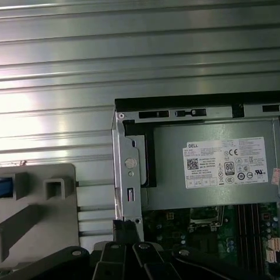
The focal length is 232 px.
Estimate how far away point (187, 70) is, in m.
0.378
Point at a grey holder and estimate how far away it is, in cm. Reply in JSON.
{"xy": [39, 224], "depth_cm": 36.1}
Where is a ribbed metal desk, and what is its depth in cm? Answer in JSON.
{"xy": [39, 58], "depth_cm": 37.8}
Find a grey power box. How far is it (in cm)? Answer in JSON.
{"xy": [214, 166], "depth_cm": 21.2}
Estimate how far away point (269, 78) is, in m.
0.379
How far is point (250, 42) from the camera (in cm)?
38.1
